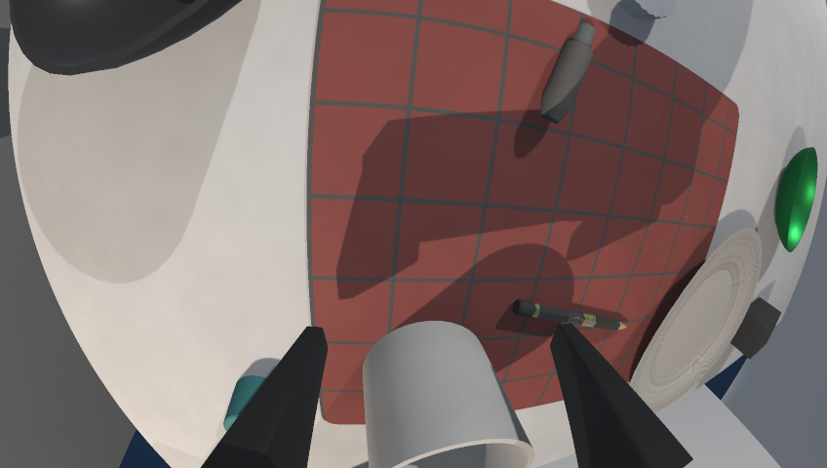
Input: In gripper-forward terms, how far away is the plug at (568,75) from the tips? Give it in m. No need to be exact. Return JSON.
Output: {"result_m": 0.04}
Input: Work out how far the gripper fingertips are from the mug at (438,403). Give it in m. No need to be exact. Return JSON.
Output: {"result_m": 0.03}
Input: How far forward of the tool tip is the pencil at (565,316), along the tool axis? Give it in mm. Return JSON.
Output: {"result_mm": 36}
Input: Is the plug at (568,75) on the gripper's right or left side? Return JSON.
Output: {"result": "right"}
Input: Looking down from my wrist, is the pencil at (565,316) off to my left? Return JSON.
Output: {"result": false}
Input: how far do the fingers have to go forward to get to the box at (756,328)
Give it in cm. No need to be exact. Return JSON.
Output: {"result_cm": 6}
